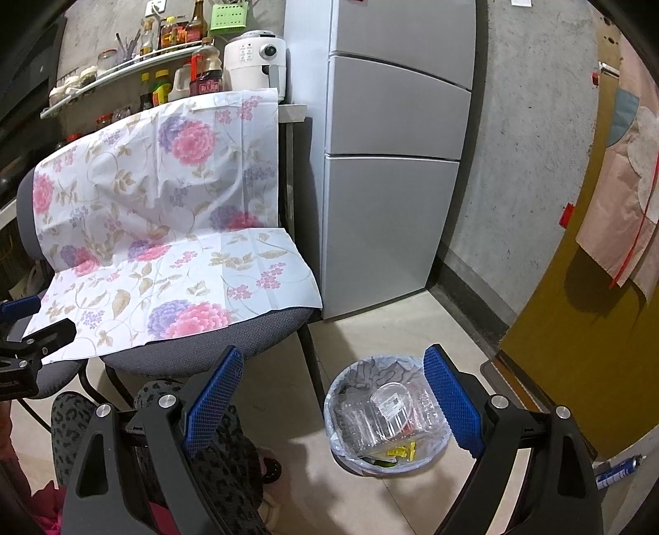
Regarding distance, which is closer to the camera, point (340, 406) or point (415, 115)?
point (340, 406)

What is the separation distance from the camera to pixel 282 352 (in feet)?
2.79

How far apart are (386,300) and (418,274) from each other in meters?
0.17

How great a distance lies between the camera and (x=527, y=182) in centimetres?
59.4

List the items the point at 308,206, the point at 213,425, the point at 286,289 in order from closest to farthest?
the point at 213,425
the point at 286,289
the point at 308,206

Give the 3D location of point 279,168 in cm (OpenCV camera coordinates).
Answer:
(-16.1, -34.9, 72.0)

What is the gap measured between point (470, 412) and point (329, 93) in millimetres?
642

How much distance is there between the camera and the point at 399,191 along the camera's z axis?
28.18 inches

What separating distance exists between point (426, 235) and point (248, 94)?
0.76m

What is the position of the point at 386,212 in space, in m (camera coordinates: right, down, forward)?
(0.167, -0.209, 0.749)

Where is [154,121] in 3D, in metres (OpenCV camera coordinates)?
(-0.422, -0.380, 0.403)

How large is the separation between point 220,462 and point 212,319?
221 mm

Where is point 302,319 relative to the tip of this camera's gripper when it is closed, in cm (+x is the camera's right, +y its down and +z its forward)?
(-4.5, 2.2, 25.1)

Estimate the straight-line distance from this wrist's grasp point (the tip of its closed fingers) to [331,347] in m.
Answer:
0.78

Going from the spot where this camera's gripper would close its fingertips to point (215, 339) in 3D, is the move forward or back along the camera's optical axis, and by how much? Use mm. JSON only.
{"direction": "forward", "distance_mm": 200}

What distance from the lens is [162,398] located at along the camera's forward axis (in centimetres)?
6.4

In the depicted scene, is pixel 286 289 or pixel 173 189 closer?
pixel 286 289

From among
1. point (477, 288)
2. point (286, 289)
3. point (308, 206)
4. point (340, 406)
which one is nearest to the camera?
point (286, 289)

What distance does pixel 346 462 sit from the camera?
1.300ft

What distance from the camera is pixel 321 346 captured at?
0.88 meters

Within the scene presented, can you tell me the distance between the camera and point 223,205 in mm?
568

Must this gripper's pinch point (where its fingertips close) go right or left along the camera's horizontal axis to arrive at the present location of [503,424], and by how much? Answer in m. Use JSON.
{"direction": "right", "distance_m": 0.051}

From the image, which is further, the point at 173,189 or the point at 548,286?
the point at 548,286

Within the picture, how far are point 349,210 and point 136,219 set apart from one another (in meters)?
0.58

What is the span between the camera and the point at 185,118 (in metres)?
0.44

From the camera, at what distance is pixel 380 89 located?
0.49m

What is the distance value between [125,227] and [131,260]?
89 mm
